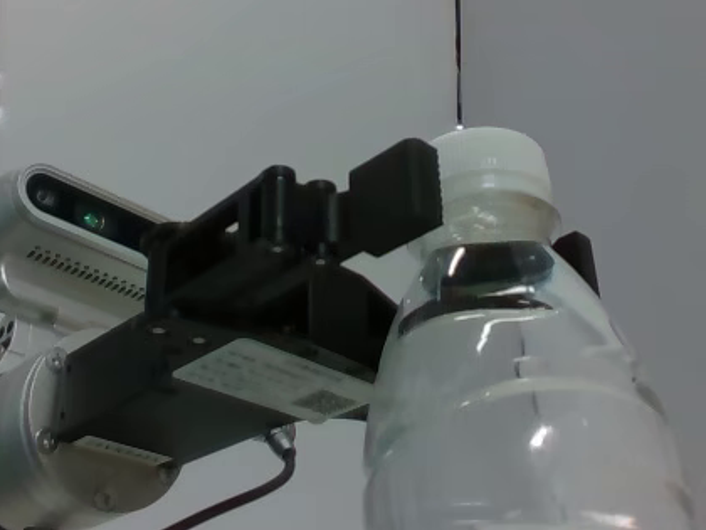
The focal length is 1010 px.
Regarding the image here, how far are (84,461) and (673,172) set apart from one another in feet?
1.659

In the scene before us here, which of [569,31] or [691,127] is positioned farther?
[569,31]

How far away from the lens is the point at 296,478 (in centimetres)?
86.0

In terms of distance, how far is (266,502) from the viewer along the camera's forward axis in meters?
0.848

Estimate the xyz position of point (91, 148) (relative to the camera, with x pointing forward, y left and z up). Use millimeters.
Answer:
(798, 208, 92)

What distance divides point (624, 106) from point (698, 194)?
0.308ft

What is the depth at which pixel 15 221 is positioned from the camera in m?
0.292

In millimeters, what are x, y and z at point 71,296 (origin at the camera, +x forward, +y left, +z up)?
(316, 88, -10)

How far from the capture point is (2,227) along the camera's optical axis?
11.64 inches

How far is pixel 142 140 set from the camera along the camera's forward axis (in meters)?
0.814

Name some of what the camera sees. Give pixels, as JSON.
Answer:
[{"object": "bottle", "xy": [523, 441]}]

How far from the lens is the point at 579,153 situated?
30.40 inches

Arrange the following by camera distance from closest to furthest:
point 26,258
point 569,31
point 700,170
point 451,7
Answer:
point 26,258
point 700,170
point 569,31
point 451,7

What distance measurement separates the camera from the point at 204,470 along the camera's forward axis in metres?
0.831

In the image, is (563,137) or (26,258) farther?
(563,137)

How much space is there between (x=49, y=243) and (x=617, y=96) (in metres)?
0.529

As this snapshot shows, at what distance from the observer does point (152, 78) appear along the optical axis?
2.684 feet

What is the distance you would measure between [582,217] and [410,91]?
21.8 centimetres
